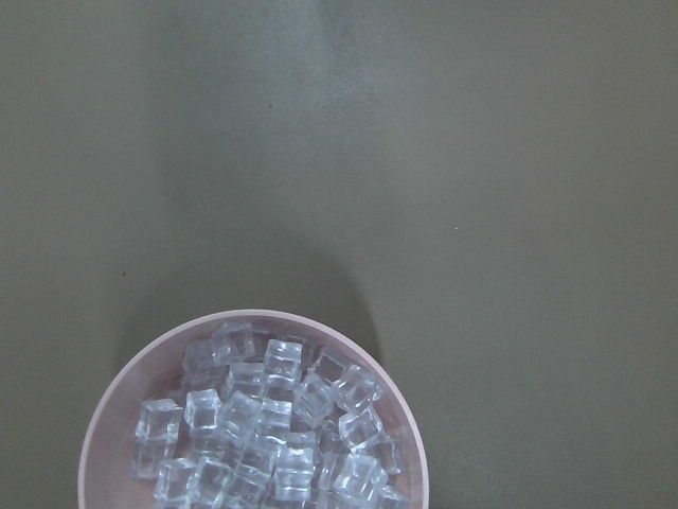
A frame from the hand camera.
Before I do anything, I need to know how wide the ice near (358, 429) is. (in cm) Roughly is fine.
3 cm
